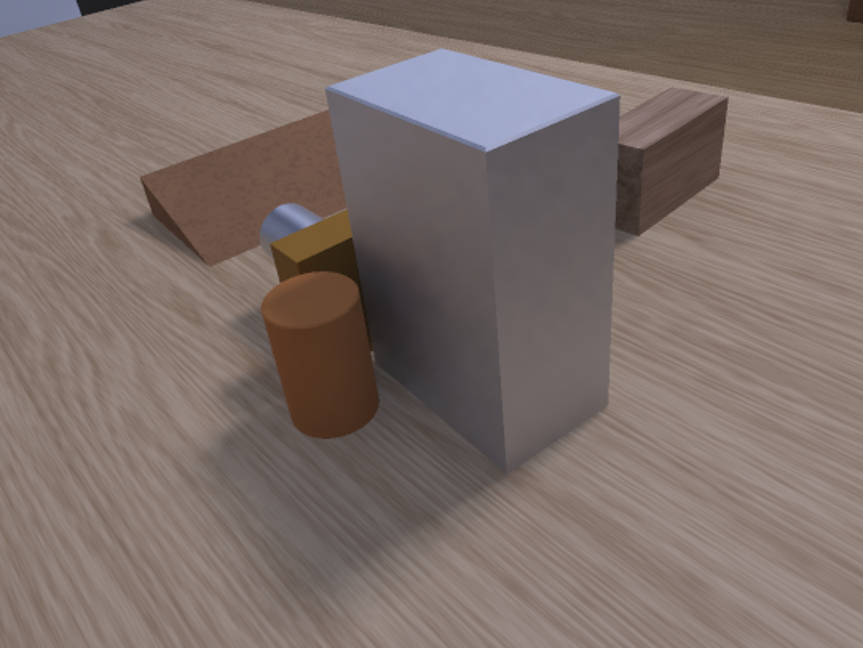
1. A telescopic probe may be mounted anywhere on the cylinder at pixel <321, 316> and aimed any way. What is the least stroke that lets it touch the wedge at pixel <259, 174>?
About 120 millimeters.
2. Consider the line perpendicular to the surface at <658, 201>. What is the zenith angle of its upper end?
About 90°.
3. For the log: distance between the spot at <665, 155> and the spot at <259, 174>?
About 226 millimeters.
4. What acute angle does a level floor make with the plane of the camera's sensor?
About 54°.
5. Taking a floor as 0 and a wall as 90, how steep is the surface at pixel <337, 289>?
About 0°.
